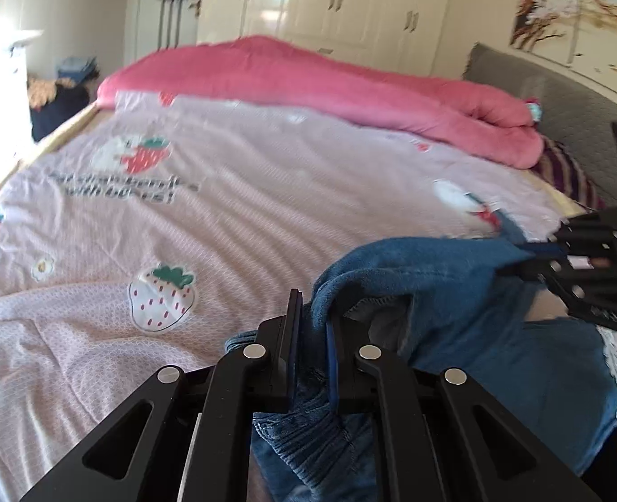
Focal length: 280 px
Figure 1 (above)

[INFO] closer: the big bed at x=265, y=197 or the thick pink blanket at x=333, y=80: the big bed
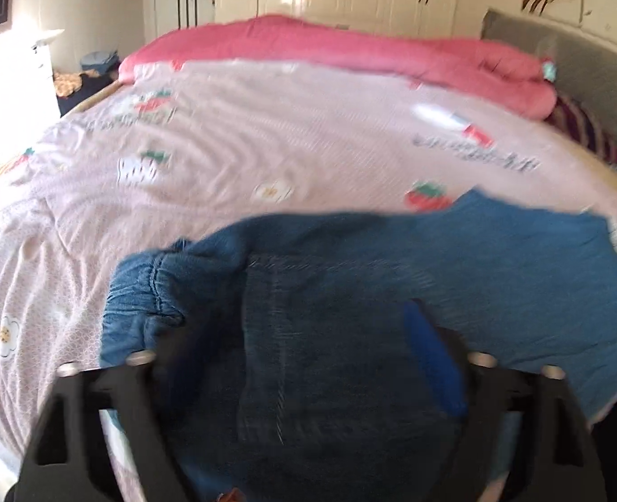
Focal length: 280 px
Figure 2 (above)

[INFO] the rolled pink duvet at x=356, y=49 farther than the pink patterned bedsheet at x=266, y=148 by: 0.27 metres
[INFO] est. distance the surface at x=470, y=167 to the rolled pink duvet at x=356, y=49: 0.48 metres
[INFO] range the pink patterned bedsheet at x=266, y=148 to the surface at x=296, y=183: 0.07 metres
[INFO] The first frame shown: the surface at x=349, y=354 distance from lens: 0.08 metres
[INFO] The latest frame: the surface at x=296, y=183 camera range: 0.25 metres
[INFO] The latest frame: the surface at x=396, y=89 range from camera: 0.49 metres
